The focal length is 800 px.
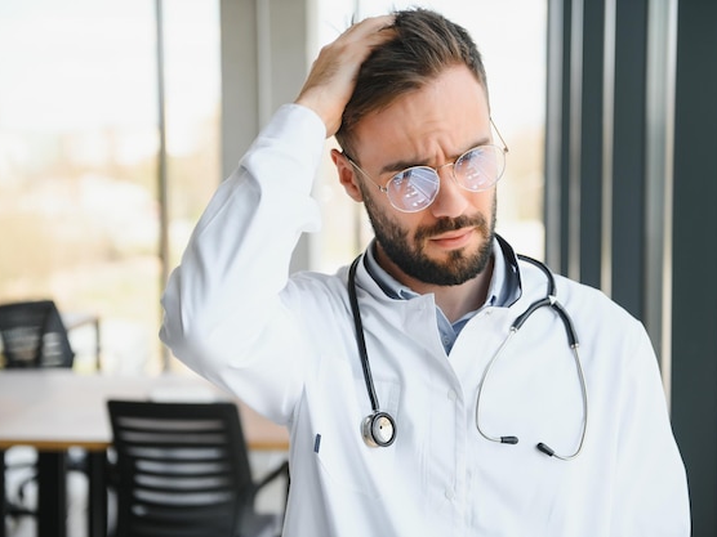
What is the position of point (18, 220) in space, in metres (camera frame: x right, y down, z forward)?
(-2.66, -0.37, 6.27)

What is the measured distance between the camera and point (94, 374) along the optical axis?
363 cm

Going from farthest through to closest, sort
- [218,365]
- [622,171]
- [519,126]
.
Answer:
[519,126], [622,171], [218,365]

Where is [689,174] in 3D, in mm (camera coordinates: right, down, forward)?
(796, -226, 1938)

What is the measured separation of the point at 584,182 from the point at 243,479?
1.76 metres

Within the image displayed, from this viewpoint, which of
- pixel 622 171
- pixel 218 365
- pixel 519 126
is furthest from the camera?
pixel 519 126

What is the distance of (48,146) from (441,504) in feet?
18.7

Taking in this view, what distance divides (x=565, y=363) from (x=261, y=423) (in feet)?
6.01

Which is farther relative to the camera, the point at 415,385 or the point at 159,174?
the point at 159,174

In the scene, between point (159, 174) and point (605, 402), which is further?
point (159, 174)

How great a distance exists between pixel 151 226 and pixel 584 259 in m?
3.85

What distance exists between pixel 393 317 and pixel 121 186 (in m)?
5.25

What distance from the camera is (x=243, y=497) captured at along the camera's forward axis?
8.48 ft

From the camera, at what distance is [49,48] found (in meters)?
5.99

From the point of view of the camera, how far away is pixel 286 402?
4.08ft

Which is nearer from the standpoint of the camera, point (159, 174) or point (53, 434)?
point (53, 434)

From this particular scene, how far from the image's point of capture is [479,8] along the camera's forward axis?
17.3 feet

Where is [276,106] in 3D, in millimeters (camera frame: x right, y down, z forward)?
(-590, -1171, 5785)

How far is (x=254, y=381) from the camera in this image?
1.19 meters

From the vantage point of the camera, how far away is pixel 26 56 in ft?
19.7

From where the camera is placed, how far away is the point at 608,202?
2687mm

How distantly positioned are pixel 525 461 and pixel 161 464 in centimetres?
175

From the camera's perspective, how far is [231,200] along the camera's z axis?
1182 millimetres
